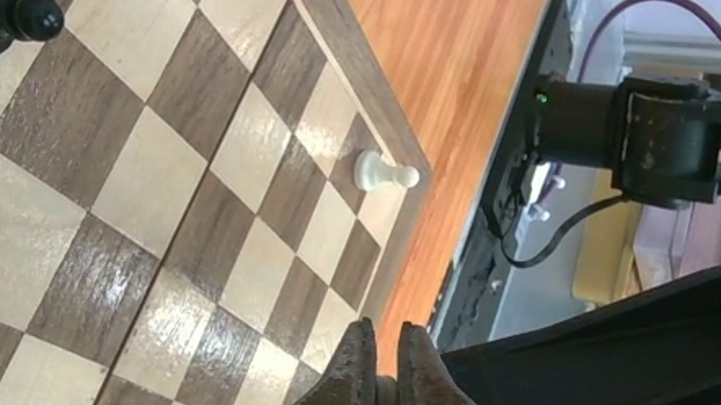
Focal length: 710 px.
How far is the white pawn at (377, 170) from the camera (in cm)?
27.4
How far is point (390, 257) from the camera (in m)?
0.321
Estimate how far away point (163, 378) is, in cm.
19.9
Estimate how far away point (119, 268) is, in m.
0.176
